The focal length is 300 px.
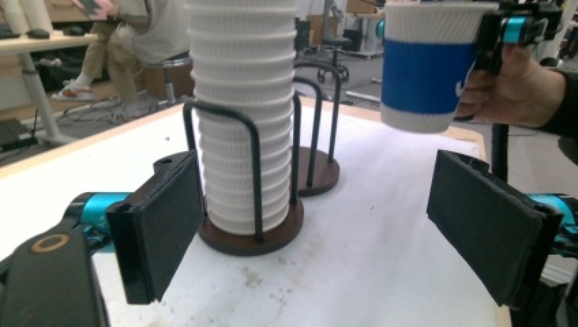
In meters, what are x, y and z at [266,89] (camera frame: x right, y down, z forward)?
(-0.016, -0.052, 0.206)

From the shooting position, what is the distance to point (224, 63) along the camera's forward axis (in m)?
0.192

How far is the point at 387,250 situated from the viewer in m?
0.272

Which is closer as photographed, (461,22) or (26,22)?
(461,22)

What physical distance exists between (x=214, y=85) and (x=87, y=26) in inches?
97.85

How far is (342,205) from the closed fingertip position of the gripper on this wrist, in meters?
0.224

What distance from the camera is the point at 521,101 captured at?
296 mm

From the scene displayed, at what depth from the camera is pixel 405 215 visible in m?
0.317

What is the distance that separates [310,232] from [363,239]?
51mm

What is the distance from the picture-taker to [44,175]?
1.163 feet

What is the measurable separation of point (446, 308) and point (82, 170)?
0.415 meters

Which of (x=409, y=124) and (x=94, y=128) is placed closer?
(x=409, y=124)

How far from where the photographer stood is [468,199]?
0.267 feet

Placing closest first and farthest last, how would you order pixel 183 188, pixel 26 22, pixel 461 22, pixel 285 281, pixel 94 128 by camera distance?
pixel 183 188 → pixel 461 22 → pixel 285 281 → pixel 26 22 → pixel 94 128

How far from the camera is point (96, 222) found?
76 mm

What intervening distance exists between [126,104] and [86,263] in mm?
2301

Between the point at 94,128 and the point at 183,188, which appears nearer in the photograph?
the point at 183,188

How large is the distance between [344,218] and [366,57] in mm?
4063

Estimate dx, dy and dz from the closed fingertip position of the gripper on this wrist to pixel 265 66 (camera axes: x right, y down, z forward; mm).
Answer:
(-26, -72, 83)

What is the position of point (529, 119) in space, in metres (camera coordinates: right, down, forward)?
(0.253, -0.047, 0.308)

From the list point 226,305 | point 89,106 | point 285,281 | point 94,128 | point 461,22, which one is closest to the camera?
point 461,22

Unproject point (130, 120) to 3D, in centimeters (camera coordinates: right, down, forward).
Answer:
(-110.9, -29.9, 205.4)

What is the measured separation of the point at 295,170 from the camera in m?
0.290

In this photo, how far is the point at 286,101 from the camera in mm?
223

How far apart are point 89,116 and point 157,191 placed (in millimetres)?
2566

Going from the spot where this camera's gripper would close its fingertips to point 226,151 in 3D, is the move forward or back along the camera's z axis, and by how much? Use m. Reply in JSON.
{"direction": "forward", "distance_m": 0.111}

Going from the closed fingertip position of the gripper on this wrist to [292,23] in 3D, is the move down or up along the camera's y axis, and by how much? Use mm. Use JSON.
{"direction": "up", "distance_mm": 105}
